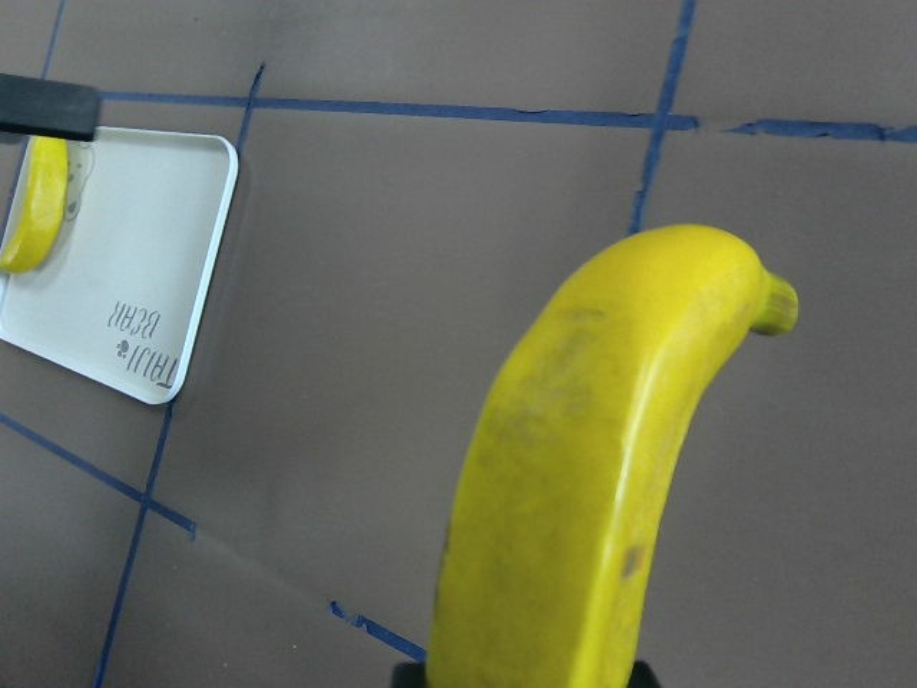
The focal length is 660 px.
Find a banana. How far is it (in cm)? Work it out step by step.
Position in the image: (593, 397)
Edges: (482, 414), (664, 499)
Span in pixels = sqrt((664 - 482)^2 + (499 - 414)^2) = 201 px
Real span ≈ 3.6 cm
Depth = focal length * real span / span in pixels = 660 * 3.6 / 201 = 11.8 cm
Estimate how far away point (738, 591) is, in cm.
37.8
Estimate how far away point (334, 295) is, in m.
0.556
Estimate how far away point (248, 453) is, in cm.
58.1
